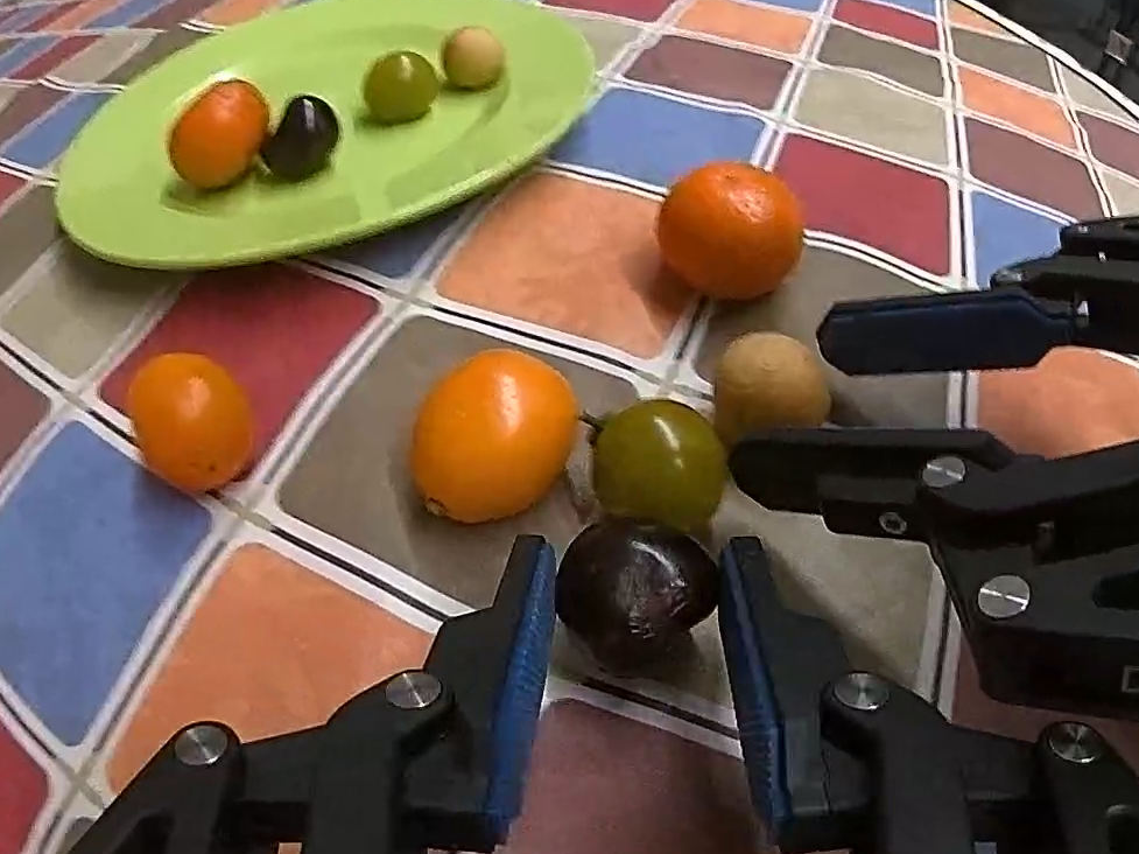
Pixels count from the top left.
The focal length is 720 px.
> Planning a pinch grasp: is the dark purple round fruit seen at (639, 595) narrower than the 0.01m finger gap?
no
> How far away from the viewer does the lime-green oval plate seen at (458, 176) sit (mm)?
~202mm
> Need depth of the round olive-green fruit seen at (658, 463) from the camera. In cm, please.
~13.5cm
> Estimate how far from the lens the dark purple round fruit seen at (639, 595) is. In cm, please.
~11.5cm
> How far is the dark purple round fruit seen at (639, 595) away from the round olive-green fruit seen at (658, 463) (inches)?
~1.1in
